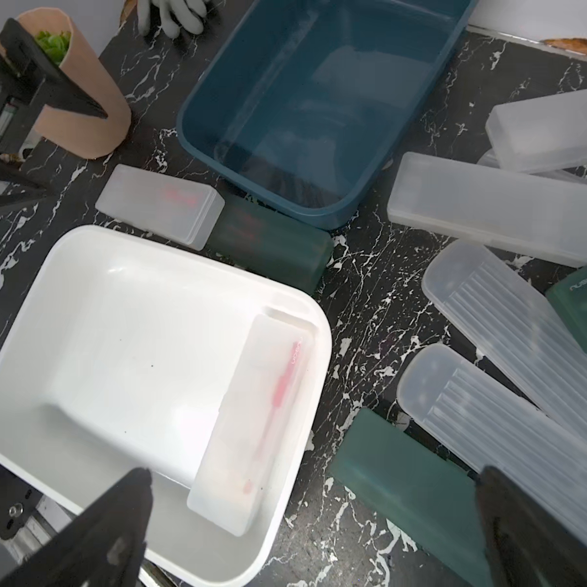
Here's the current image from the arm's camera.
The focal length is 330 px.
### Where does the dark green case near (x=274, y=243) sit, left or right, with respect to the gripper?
The dark green case near (x=274, y=243)? left.

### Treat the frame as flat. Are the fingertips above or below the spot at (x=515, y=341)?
The fingertips appear below the spot at (x=515, y=341) in the frame.

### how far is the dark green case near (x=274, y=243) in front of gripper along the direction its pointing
Approx. 30.1 centimetres.

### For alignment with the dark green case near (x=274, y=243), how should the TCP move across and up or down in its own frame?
The gripper should go 4.9 centimetres left and 3.0 centimetres down.

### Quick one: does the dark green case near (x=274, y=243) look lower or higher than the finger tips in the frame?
In the frame, the dark green case near (x=274, y=243) appears higher than the finger tips.

